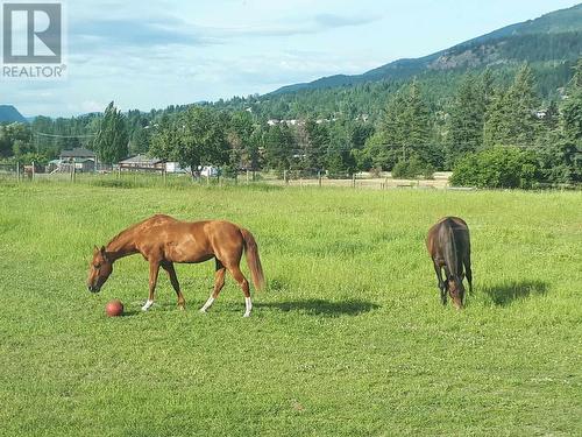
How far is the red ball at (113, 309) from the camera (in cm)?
1053.1
